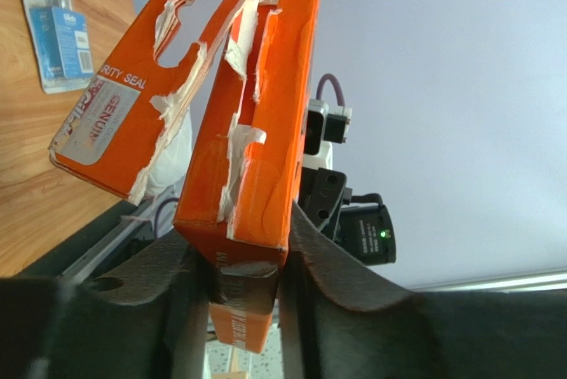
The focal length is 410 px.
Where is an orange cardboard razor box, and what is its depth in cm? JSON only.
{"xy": [239, 190], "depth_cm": 8.9}
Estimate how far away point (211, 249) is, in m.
0.091
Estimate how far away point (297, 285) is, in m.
0.080
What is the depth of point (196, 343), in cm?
8.8
